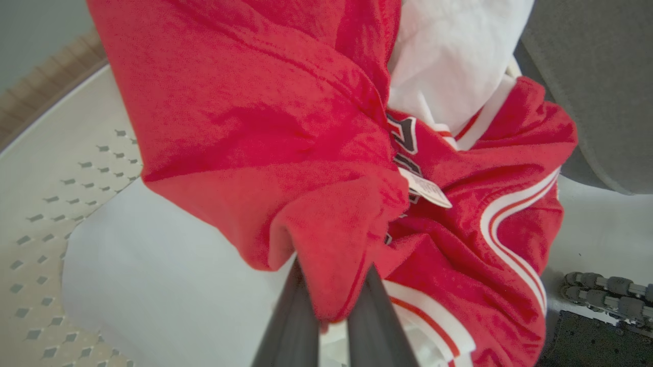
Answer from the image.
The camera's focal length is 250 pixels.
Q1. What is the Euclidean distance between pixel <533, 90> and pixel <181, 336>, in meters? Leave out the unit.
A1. 0.286

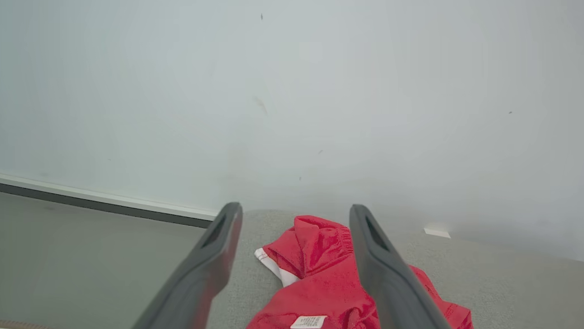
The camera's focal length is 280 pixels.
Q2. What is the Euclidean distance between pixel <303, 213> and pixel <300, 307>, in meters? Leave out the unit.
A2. 0.530

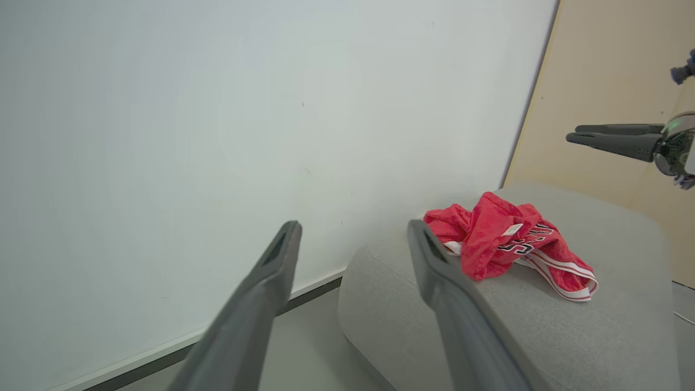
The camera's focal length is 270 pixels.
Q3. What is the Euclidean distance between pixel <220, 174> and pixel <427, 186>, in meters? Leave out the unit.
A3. 0.792

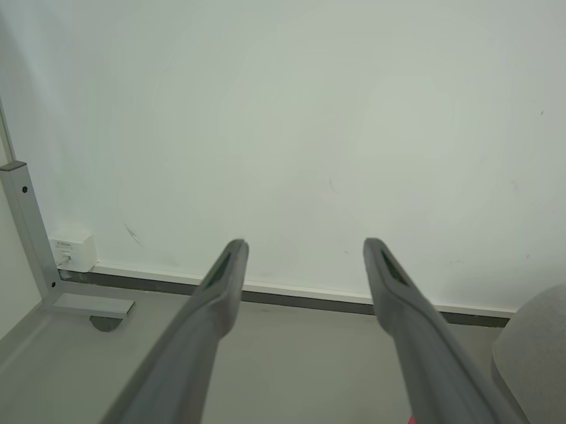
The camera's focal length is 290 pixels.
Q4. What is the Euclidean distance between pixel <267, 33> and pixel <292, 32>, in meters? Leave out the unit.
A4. 0.047

